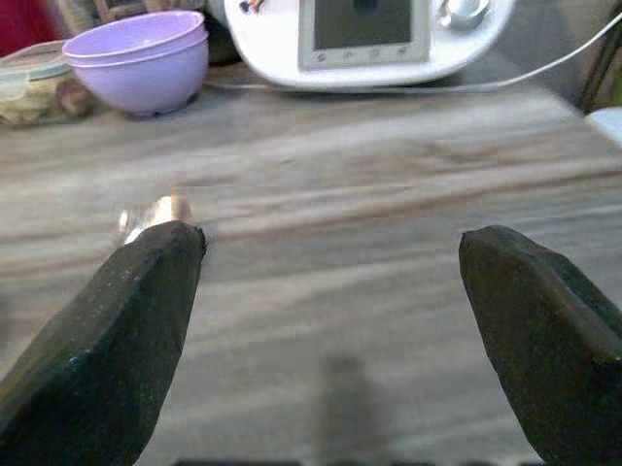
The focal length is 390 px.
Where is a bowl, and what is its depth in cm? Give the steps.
Location: (154, 84)
Edge pixels: (93, 93), (206, 71)
Span in pixels = √((206 - 93)² + (93 - 71)²) = 115 px
Physical span ≈ 10.6 cm
Distance = focal length · physical span / span in pixels = 390 · 10.6 / 115 = 35.9 cm
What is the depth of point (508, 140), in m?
0.275
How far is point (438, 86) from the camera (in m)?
0.359
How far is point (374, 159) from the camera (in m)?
0.274
